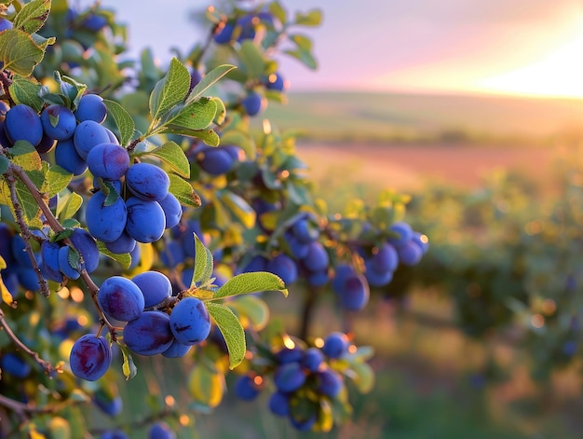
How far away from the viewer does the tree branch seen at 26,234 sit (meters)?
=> The depth is 0.770 meters.
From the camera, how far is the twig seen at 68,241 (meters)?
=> Somewhere near 0.785 meters.
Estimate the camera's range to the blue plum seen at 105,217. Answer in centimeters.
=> I'd estimate 76.2 centimeters.
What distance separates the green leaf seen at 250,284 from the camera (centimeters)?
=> About 78.1 centimeters.
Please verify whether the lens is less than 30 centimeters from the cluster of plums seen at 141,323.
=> Nope
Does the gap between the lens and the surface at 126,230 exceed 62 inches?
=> Nope
